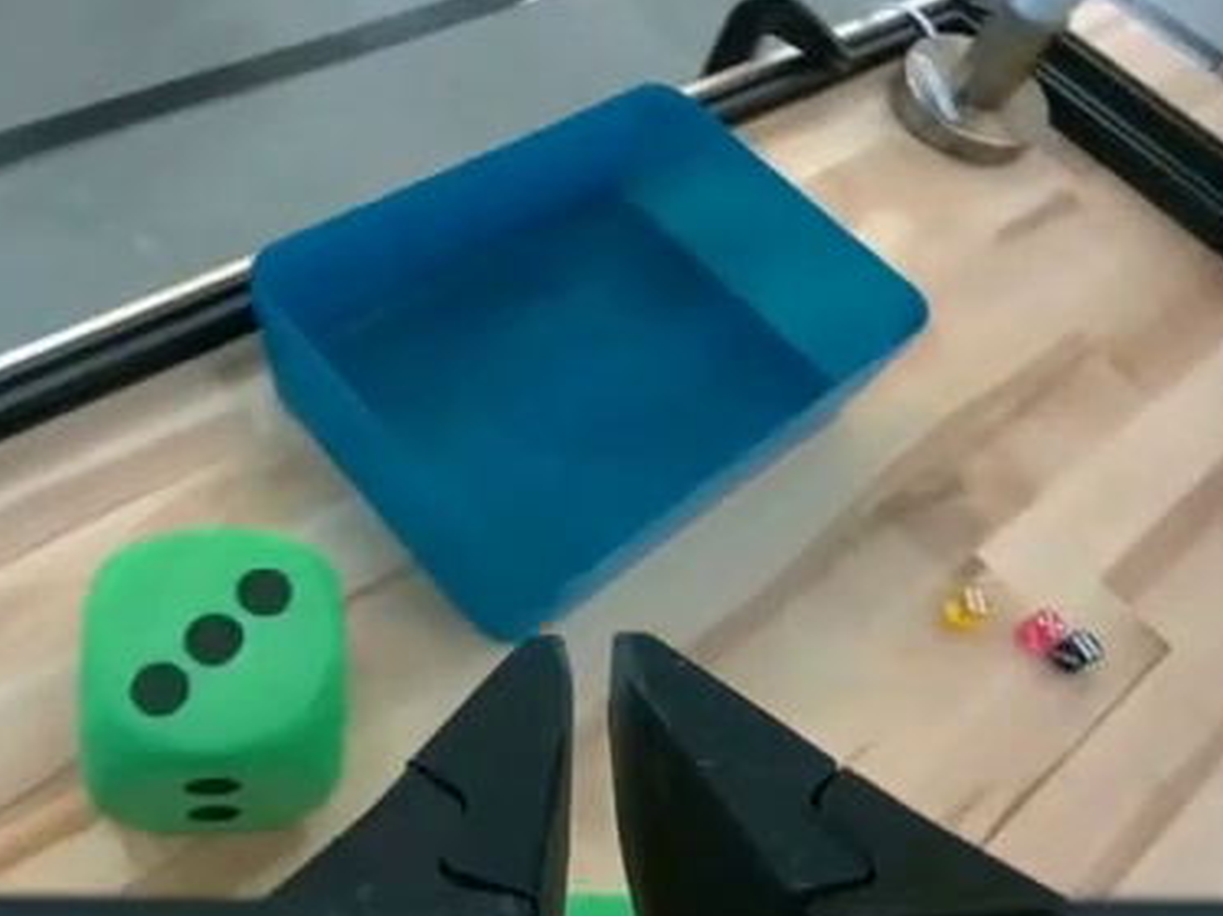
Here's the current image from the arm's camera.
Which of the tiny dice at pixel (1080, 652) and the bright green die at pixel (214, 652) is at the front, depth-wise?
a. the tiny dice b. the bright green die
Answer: b. the bright green die
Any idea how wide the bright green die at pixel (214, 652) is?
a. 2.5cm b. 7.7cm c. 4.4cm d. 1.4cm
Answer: b. 7.7cm
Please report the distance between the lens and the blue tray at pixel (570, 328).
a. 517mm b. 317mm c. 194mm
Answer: a. 517mm
